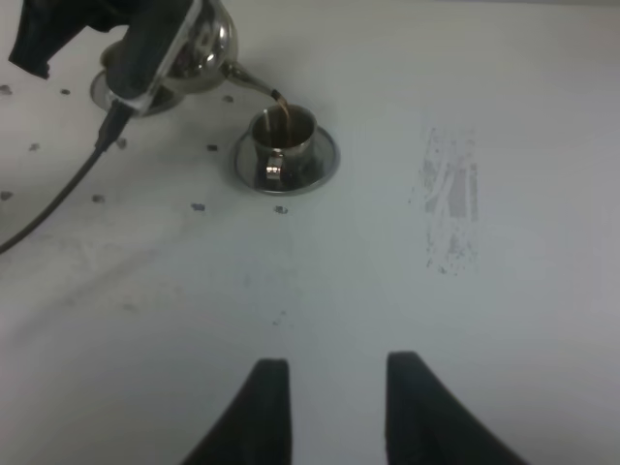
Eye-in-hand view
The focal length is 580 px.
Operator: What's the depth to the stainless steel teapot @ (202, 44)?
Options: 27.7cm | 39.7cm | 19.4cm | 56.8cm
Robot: 39.7cm
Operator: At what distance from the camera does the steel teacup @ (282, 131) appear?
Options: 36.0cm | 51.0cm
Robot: 51.0cm
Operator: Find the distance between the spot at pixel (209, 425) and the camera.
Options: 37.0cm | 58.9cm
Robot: 37.0cm
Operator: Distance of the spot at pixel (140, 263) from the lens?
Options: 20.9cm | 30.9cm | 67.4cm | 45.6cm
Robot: 45.6cm
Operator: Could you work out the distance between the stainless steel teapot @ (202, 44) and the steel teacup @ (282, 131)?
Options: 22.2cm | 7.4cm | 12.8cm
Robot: 12.8cm
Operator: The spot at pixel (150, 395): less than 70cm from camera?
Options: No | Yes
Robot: Yes
